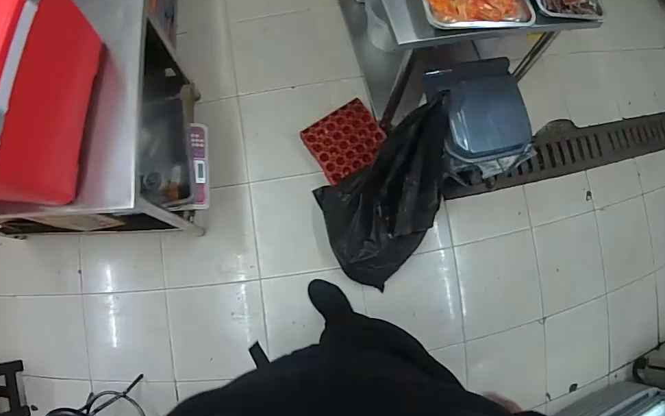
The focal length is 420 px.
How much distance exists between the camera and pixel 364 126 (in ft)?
5.421

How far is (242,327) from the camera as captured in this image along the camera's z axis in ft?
5.165

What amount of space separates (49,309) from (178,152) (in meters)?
0.995

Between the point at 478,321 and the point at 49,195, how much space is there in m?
1.577

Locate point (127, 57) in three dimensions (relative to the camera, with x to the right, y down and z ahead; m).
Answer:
(-0.512, -0.386, 0.937)

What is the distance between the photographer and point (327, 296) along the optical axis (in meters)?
1.601

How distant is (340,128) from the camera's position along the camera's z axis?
1.643 meters

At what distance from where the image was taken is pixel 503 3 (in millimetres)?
915

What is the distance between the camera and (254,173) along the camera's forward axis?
1702mm

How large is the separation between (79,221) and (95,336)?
0.549 meters

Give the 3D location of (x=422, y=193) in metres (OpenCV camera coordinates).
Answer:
(0.300, -0.044, 1.388)

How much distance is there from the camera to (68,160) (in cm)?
83.4

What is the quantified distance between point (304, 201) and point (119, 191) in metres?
0.908

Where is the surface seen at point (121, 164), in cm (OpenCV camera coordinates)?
(-49.0, -9.8, 89.7)

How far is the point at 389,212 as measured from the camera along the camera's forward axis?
1452mm

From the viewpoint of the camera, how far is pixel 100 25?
0.952 meters
